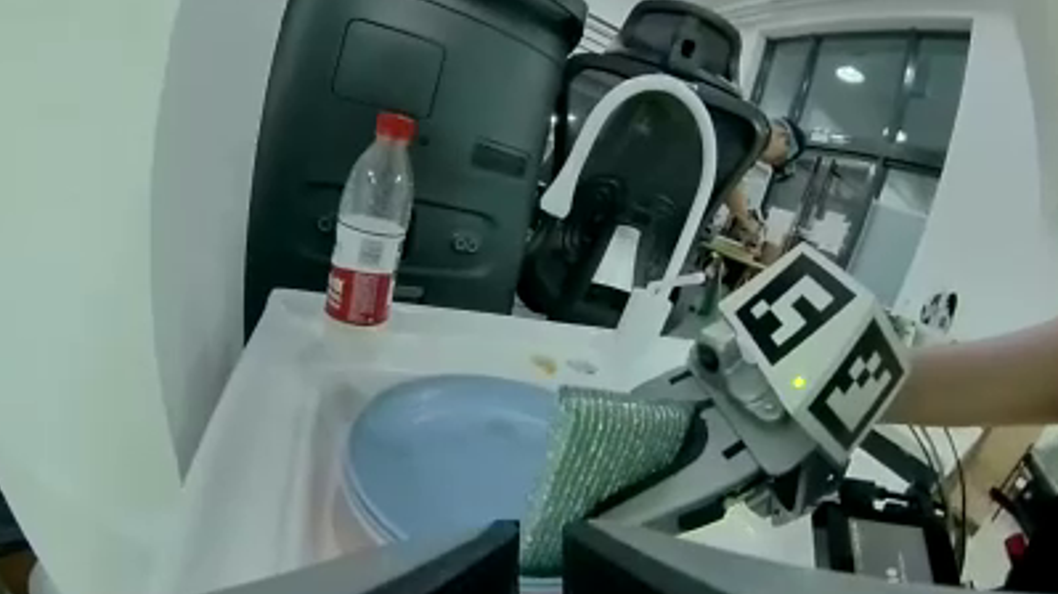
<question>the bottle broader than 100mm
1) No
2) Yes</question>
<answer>1</answer>
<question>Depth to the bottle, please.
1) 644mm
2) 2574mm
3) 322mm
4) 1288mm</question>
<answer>3</answer>
